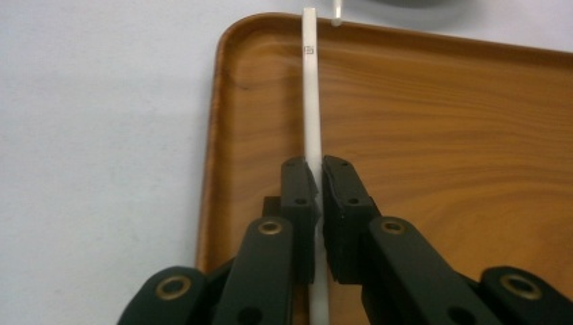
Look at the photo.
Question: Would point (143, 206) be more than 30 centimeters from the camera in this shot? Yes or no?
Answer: No.

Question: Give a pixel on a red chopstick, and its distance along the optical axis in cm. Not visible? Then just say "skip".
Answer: skip

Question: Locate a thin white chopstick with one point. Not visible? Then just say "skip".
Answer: (311, 102)

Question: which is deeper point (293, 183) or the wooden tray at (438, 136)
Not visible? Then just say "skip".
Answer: wooden tray at (438, 136)

